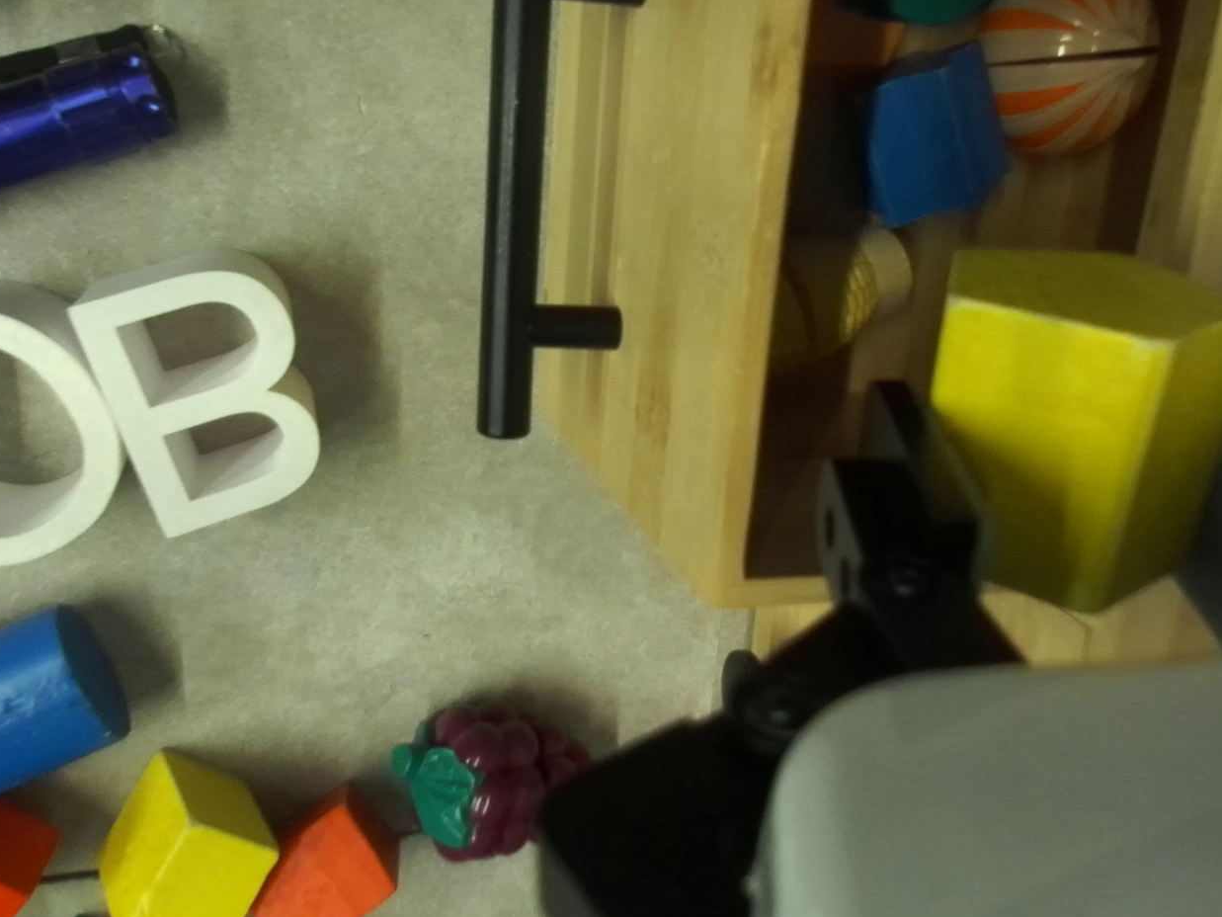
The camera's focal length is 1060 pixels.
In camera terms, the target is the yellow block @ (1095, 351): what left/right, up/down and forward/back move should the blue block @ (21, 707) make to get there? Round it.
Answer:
22 centimeters to the right, 9 centimeters up, 15 centimeters back
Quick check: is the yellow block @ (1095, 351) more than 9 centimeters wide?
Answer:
No
